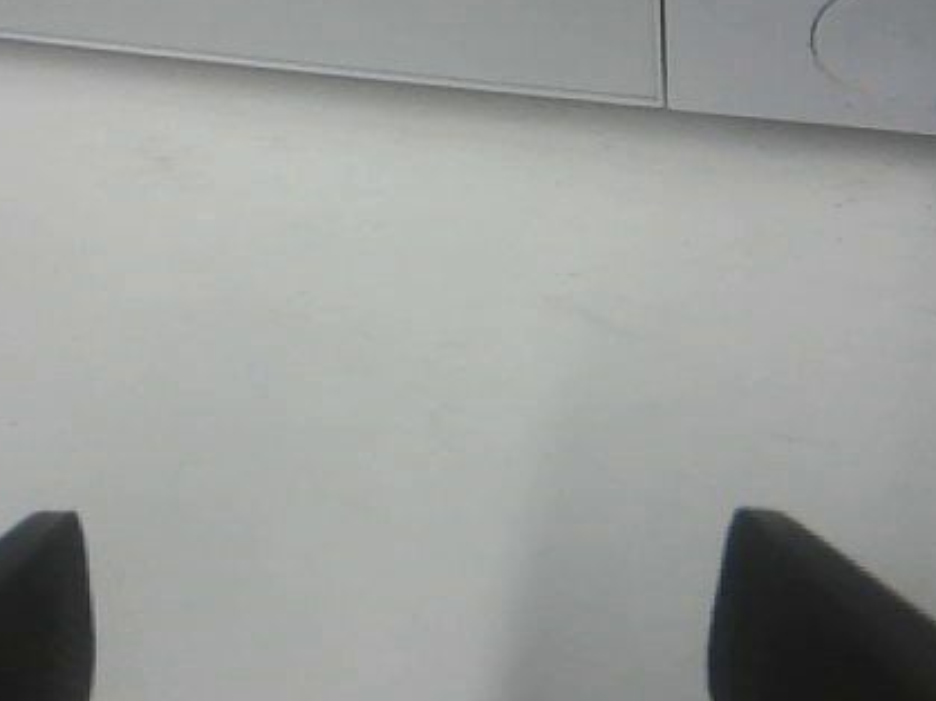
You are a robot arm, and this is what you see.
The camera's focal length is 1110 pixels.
Where is the round button @ (928, 41) relative to my fingertips, in my own frame? A rough figure will do. Spell it out.
Answer:
four inches to the right, two inches up, four inches forward
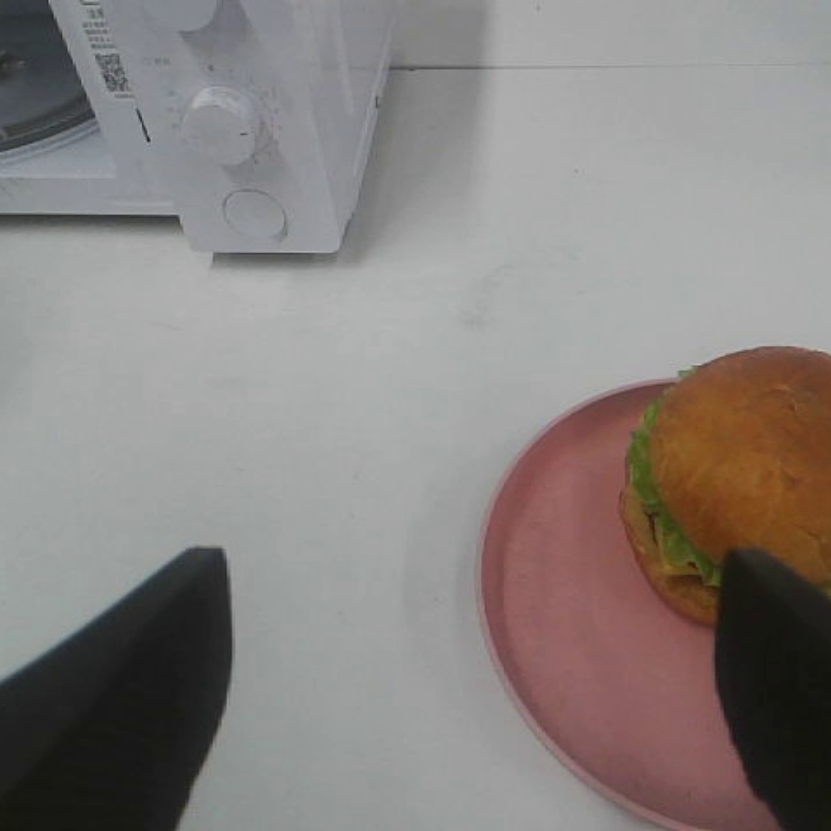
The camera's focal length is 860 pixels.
Where is the pink plate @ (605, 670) relative to my fingertips, in my own frame? A rough figure will do. Spell it out.
Answer:
two inches to the right, six inches down, seven inches forward
